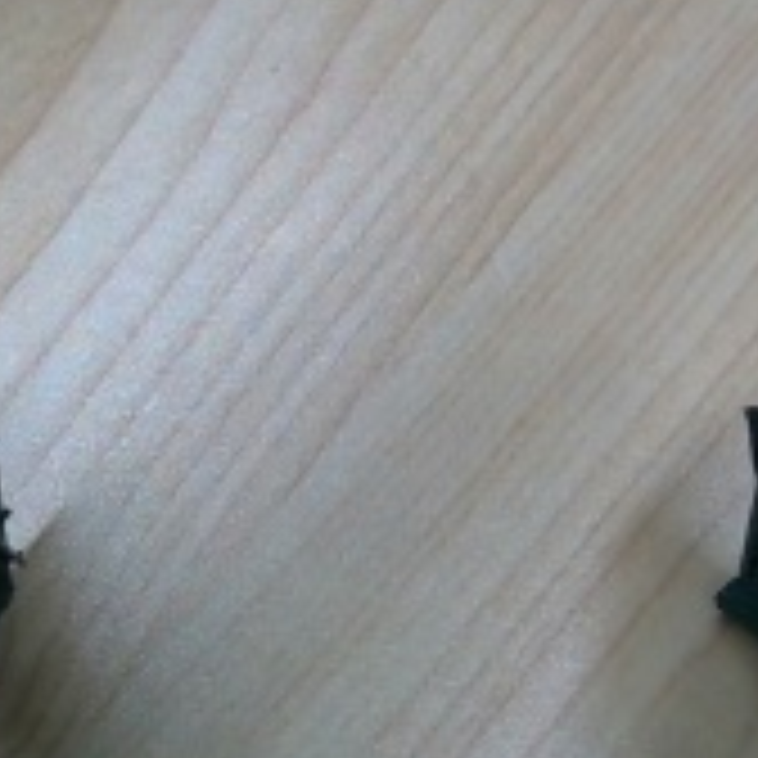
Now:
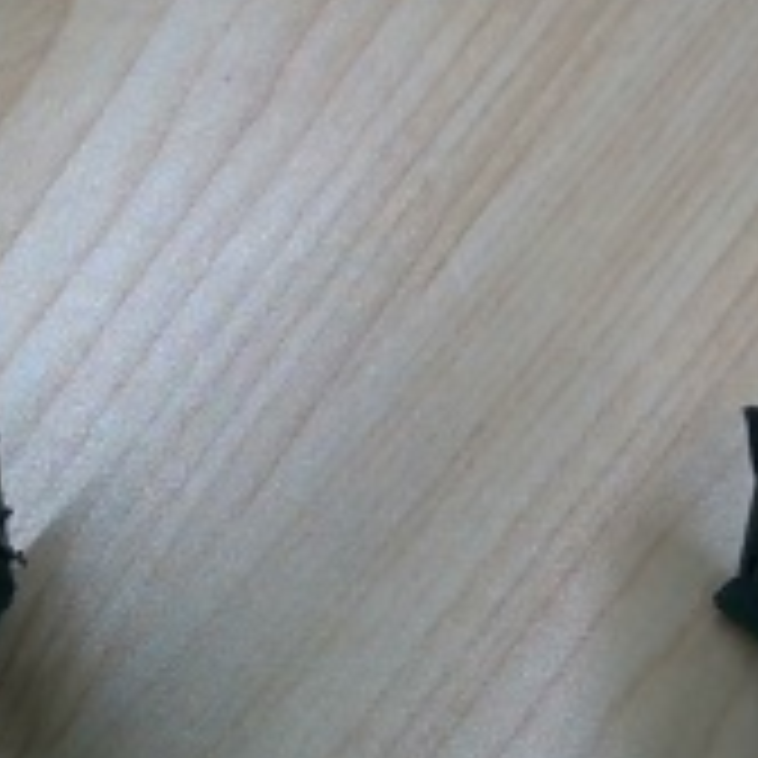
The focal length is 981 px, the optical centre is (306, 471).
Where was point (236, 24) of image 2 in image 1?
[285, 15]
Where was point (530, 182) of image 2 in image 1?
[575, 179]
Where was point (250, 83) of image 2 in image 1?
[298, 74]
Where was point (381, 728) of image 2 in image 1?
[420, 715]
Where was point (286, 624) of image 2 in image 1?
[328, 610]
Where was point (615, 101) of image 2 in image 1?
[662, 100]
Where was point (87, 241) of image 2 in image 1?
[135, 226]
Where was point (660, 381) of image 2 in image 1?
[704, 379]
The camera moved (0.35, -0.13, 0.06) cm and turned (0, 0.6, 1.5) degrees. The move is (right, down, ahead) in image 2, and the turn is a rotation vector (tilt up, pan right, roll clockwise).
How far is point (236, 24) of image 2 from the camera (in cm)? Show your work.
Same point in image 1: (285, 15)
Lens distortion: small
Without the rotation = (285, 15) rotated by (0, -0.6, -1.5) degrees = (263, 16)
Shift in x = 263 - 236 = 27 px
Pixels from centre = 263 - 306 = -43 px
Depth = (focal length * move right - pixels from centre * move ahead) / shift = (981 * 0.35 - (-43) * 0.06) / 27 = (343.35 - (-2.58)) / 27 = 345.93 / 27 = 12.8 cm
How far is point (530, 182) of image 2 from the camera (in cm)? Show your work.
Same point in image 1: (575, 179)
Lens distortion: small
Without the rotation = (575, 179) rotated by (0, -0.6, -1.5) degrees = (556, 173)
Shift in x = 556 - 530 = 26 px
Pixels from centre = 556 - 306 = 250 px
Depth = (focal length * move right - pixels from centre * move ahead) / shift = (981 * 0.35 - 250 * 0.06) / 26 = (343.35 - 15) / 26 = 328.35 / 26 = 12.6 cm
